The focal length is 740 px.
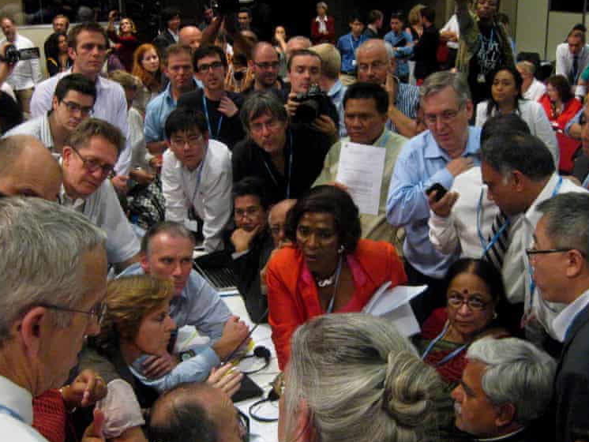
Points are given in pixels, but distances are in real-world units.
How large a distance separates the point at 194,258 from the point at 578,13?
11211mm

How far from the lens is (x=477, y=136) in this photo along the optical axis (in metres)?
3.30

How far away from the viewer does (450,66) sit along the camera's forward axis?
9.77 m

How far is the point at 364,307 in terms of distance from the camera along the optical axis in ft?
8.91

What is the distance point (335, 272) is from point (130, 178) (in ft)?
7.84

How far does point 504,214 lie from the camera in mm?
2690

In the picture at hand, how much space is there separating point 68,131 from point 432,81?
5.99 feet

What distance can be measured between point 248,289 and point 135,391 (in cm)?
112

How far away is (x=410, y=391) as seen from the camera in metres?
1.24

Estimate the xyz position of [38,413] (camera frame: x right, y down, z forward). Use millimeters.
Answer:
(-562, 424, 1614)

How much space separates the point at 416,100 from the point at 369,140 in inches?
68.0

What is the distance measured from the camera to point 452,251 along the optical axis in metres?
3.04

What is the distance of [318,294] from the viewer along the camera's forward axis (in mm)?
2761

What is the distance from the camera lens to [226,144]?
15.5 ft

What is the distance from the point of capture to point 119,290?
2378 millimetres

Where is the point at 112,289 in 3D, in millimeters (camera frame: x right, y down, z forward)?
(-594, 223, 2400)

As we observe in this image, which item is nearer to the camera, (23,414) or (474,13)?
(23,414)

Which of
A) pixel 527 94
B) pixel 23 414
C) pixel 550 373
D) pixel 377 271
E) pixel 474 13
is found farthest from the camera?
pixel 527 94

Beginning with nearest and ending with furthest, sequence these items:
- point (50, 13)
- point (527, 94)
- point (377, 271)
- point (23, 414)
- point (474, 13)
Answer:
point (23, 414) < point (377, 271) < point (474, 13) < point (527, 94) < point (50, 13)

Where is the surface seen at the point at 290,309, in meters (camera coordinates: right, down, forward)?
(-0.02, 0.33, 2.73)

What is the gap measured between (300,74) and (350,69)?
23.8 feet

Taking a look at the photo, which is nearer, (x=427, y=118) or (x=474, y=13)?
(x=427, y=118)

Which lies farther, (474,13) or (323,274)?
(474,13)
